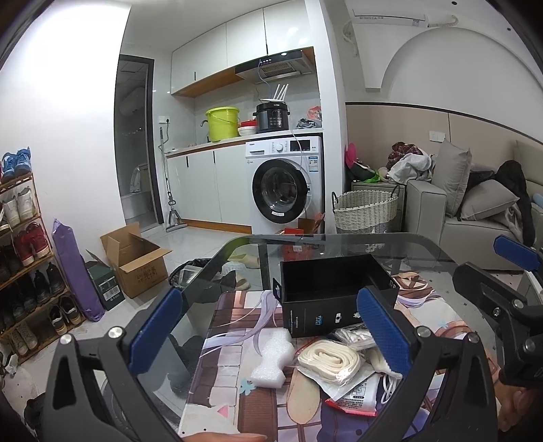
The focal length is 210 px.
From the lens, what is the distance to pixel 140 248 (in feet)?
3.95

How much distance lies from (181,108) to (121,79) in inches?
36.47

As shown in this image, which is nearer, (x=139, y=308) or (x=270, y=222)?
(x=139, y=308)

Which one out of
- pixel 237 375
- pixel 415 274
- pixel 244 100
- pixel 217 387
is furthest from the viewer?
pixel 244 100

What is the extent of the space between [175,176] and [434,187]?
2.43 metres

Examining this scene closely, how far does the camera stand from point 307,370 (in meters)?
0.20

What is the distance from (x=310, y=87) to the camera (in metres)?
1.74

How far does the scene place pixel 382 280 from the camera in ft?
0.98

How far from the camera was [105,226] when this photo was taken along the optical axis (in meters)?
1.09

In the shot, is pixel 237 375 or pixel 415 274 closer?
pixel 237 375

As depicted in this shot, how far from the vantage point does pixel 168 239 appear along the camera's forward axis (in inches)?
76.74

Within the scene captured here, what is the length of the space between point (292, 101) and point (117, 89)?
1.92 metres

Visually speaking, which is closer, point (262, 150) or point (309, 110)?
point (262, 150)

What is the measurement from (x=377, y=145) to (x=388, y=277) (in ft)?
5.73

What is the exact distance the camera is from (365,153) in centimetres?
171.0

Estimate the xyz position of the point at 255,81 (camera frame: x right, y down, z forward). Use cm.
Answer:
(-16.5, -147.8, 185.6)

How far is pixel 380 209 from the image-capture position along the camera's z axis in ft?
3.66

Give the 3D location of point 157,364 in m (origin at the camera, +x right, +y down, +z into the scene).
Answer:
(-0.171, 0.213, 0.225)

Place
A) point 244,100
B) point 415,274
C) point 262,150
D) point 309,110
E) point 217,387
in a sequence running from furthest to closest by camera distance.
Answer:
point 244,100
point 309,110
point 262,150
point 415,274
point 217,387

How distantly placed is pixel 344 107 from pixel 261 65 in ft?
2.73

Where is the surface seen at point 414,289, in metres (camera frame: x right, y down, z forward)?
(0.291, 0.136, 0.336)

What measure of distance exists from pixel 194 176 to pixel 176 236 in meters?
0.65

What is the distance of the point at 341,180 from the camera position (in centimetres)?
139.6
